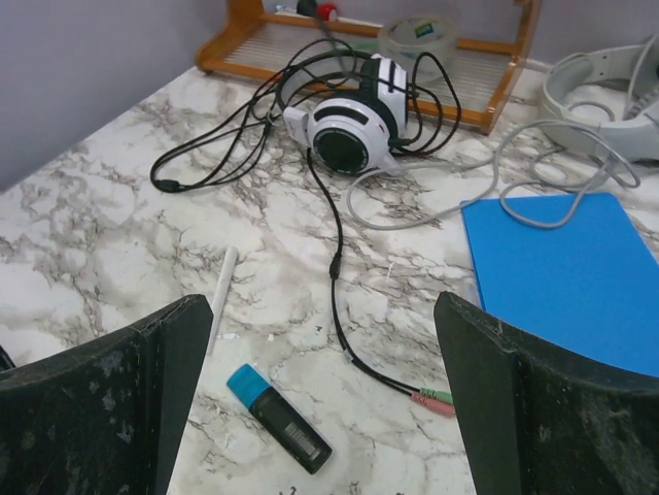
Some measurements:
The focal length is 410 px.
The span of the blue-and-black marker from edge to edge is 2.6 centimetres.
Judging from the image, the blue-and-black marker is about 10.6 centimetres long.
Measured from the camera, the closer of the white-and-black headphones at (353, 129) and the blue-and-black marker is the blue-and-black marker.
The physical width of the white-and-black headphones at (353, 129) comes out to 14.8 centimetres.
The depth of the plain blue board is 36.0 centimetres.
